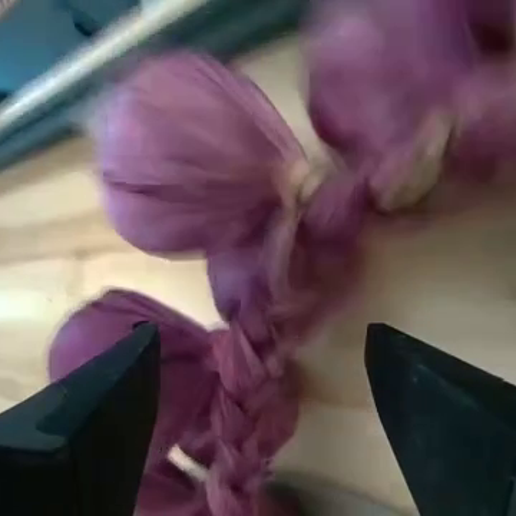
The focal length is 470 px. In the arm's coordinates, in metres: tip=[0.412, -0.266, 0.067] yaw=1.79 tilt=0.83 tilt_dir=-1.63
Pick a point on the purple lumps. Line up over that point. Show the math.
Purple lumps: pixel (187, 158)
Going straight down, the gripper lands at: (397, 300)
Gap right in the image ≈ -0.021 m
Gap up in the image ≈ 0.044 m
Image right, in the arm's axes = (cos(yaw), sin(yaw)) = (cos(1.79), sin(1.79)) = (-0.217, 0.976)
Image up, in the arm's axes = (-sin(yaw), cos(yaw)) = (-0.976, -0.217)
Move = gap right × image right + gap up × image up = -0.021 × (-0.217, 0.976) + 0.044 × (-0.976, -0.217) = (-0.038, -0.030) m
Goal = tip + move = (0.412, -0.266) + (-0.038, -0.030) = (0.374, -0.296) m
Distance to move = √((-0.038)² + (-0.030)²) = 0.048 m
Lined up already (within 0.02 m)? 0.048 ≥ 0.02, so no
